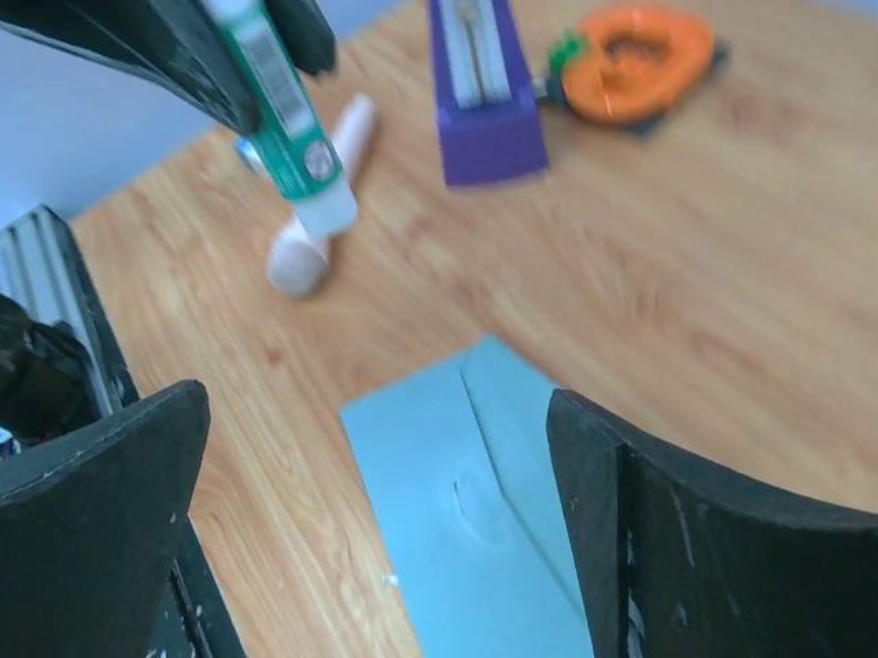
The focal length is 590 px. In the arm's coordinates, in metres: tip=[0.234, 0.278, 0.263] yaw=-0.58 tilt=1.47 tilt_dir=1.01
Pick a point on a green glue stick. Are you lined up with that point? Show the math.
Green glue stick: pixel (294, 144)
Where the gripper would land if lowered straight down: (499, 582)
Gap right in the picture ≈ -0.010 m
Gap up in the picture ≈ 0.053 m
Picture right, in the arm's axes = (cos(yaw), sin(yaw)) = (cos(-0.58), sin(-0.58)) = (0.836, -0.548)
Picture up, in the arm's axes = (-sin(yaw), cos(yaw)) = (0.548, 0.836)
Move = gap right × picture right + gap up × picture up = -0.010 × (0.836, -0.548) + 0.053 × (0.548, 0.836) = (0.021, 0.050) m
Target = tip + move = (0.234, 0.278) + (0.021, 0.050) = (0.255, 0.328) m
Length of the move = √(0.021² + 0.050²) = 0.054 m
Lined up (within 0.02 m)? 0.054 ≥ 0.02, so no
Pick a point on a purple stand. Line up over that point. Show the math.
Purple stand: pixel (491, 136)
Where the gripper would land if lowered straight down: (499, 582)
Gap right in the picture ≈ 0.032 m
Gap up in the picture ≈ 0.332 m
Picture right, in the arm's axes = (cos(yaw), sin(yaw)) = (cos(-0.58), sin(-0.58)) = (0.836, -0.548)
Picture up, in the arm's axes = (-sin(yaw), cos(yaw)) = (0.548, 0.836)
Move = gap right × picture right + gap up × picture up = 0.032 × (0.836, -0.548) + 0.332 × (0.548, 0.836) = (0.209, 0.260) m
Target = tip + move = (0.234, 0.278) + (0.209, 0.260) = (0.443, 0.538) m
Length of the move = √(0.209² + 0.260²) = 0.334 m
Lined up to begin with (within 0.02 m)? 0.334 ≥ 0.02, so no
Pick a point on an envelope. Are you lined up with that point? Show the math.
Envelope: pixel (446, 431)
Where the gripper would land if lowered straight down: (499, 582)
Gap right in the picture ≈ -0.027 m
Gap up in the picture ≈ 0.100 m
Picture right, in the arm's axes = (cos(yaw), sin(yaw)) = (cos(-0.58), sin(-0.58)) = (0.836, -0.548)
Picture up, in the arm's axes = (-sin(yaw), cos(yaw)) = (0.548, 0.836)
Move = gap right × picture right + gap up × picture up = -0.027 × (0.836, -0.548) + 0.100 × (0.548, 0.836) = (0.032, 0.098) m
Target = tip + move = (0.234, 0.278) + (0.032, 0.098) = (0.266, 0.376) m
Length of the move = √(0.032² + 0.098²) = 0.103 m
Lined up (within 0.02 m)? 0.103 ≥ 0.02, so no
